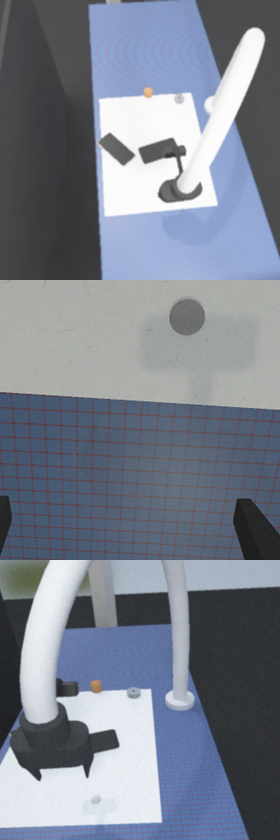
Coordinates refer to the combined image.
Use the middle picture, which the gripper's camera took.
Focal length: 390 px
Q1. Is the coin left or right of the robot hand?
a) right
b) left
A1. a

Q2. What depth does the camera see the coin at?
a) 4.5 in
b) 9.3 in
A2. b

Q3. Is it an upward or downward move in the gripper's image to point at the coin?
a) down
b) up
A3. b

